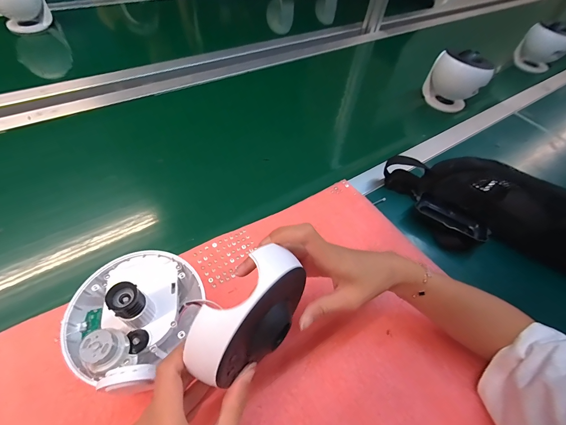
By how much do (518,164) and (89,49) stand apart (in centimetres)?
170.5

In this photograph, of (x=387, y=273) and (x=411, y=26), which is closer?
(x=387, y=273)

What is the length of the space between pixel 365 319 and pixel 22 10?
1021mm

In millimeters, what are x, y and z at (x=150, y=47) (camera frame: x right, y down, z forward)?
(-660, -825, 1411)

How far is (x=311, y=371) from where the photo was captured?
30.8 centimetres

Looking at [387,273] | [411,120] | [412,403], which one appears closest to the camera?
[387,273]

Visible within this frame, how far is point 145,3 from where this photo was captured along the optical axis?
1011mm

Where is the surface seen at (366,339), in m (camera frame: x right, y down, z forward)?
(0.099, 0.149, 0.334)

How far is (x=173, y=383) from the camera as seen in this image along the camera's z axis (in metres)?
0.183

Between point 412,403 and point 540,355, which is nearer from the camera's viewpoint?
point 540,355

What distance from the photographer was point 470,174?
0.448 m

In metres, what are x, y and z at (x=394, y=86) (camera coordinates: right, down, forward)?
(0.536, -0.603, 1.356)

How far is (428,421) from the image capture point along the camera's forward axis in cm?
28.9

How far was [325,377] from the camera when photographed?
305 millimetres

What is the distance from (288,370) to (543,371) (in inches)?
9.18

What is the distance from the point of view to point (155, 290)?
0.275 m

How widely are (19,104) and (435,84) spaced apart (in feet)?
3.150

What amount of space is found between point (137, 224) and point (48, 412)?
8.83 inches

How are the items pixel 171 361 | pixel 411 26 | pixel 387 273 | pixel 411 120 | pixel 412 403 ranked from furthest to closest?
pixel 411 26 → pixel 411 120 → pixel 412 403 → pixel 387 273 → pixel 171 361

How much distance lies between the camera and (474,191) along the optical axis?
17.64 inches

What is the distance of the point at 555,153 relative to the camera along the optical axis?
1.979ft

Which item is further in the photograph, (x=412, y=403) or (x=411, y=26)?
(x=411, y=26)

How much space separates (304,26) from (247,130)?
0.549m
